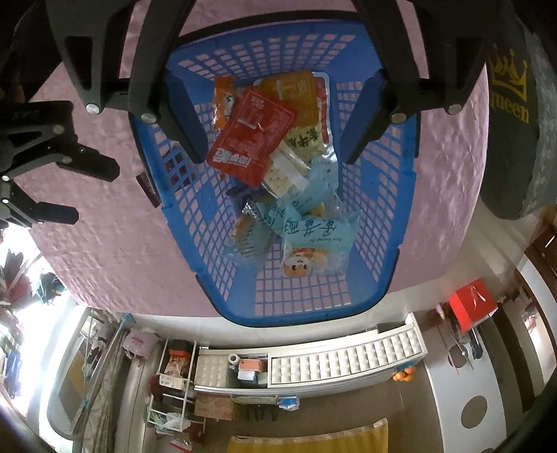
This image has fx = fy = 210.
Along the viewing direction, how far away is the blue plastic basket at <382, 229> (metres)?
Close to 0.170 m.
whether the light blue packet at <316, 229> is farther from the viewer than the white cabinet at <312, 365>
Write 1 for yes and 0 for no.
0
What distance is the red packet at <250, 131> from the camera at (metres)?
The camera is 0.186 m from the red packet at <250, 131>.
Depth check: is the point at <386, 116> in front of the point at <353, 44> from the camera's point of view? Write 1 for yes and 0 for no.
1
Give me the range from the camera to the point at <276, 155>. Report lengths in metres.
Somewhere near 0.195 m.
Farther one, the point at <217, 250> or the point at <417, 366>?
The point at <417, 366> is further away.
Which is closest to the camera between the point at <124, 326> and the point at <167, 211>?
The point at <167, 211> is nearer.
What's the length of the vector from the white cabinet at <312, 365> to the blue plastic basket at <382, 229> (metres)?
Just about 1.373 m.
